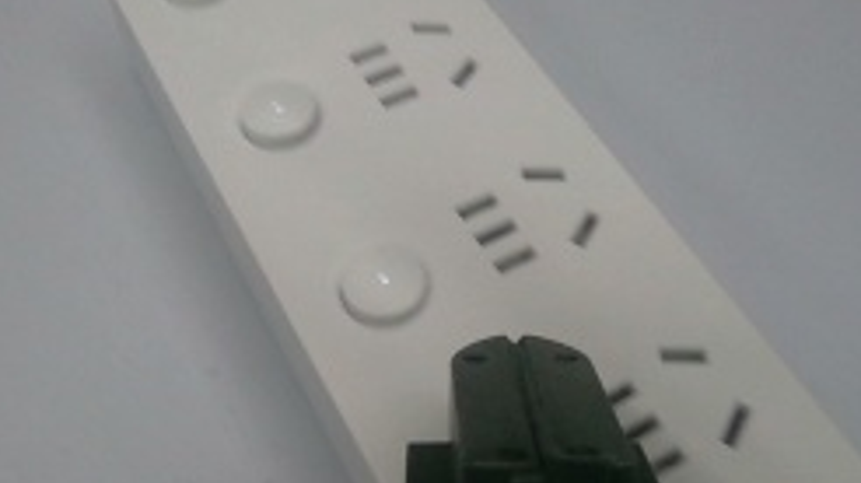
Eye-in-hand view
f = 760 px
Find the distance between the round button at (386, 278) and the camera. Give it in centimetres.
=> 12.7cm
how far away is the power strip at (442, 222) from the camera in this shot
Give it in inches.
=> 5.2in
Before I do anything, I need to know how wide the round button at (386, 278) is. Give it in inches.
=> 0.6in
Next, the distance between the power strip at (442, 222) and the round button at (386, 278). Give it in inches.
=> 0.6in
